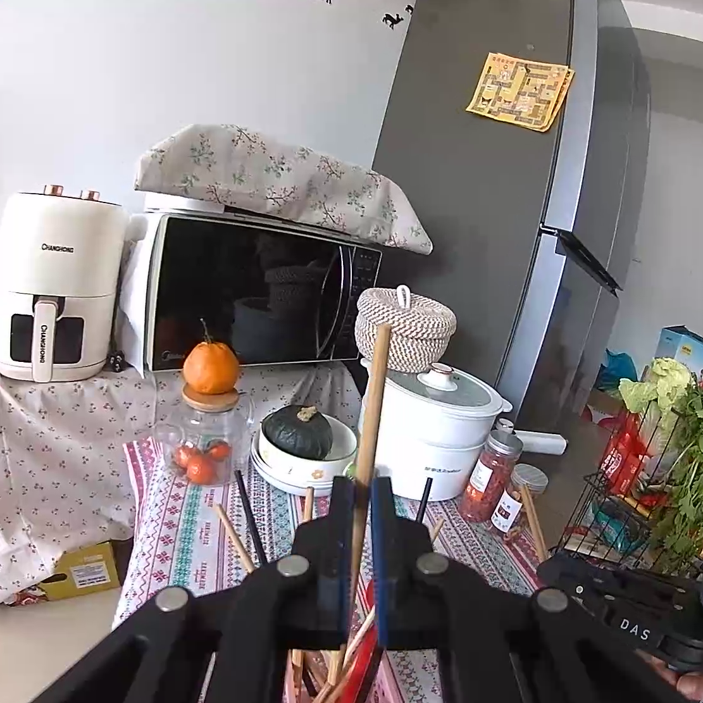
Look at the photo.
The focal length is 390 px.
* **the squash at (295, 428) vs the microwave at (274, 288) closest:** the squash
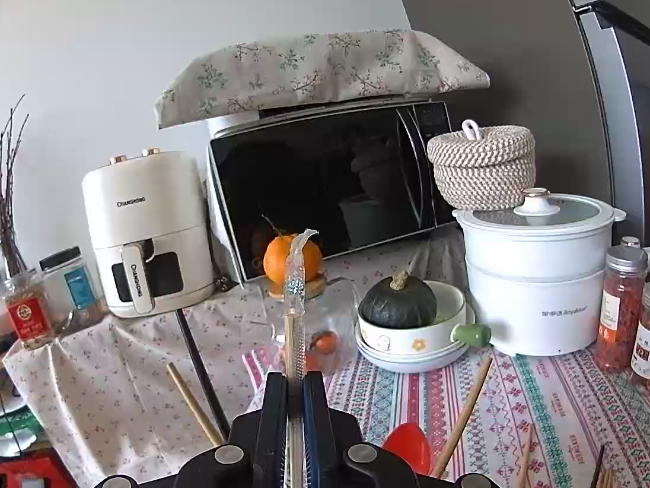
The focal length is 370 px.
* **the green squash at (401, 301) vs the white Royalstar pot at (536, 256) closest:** the white Royalstar pot
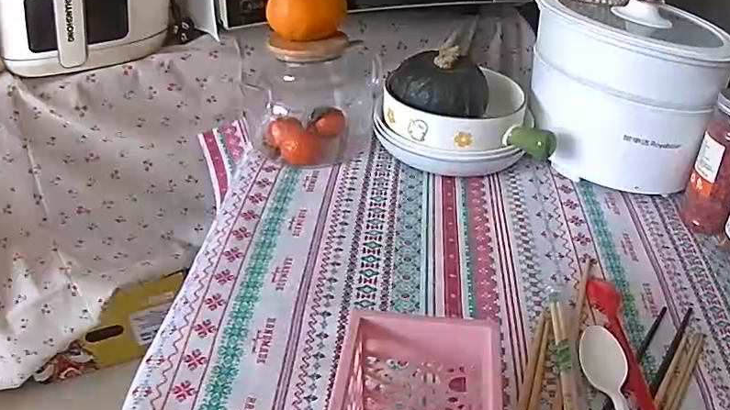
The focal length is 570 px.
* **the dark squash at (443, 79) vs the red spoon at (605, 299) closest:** the red spoon
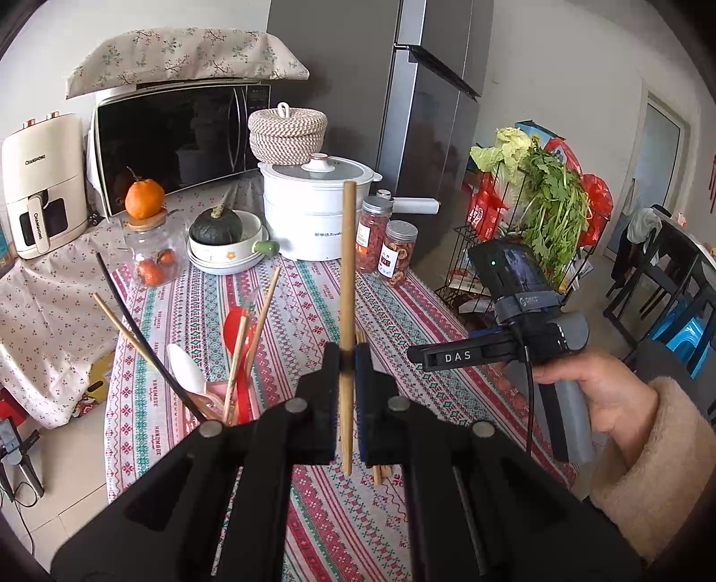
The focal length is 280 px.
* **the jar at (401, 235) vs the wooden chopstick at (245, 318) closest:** the wooden chopstick
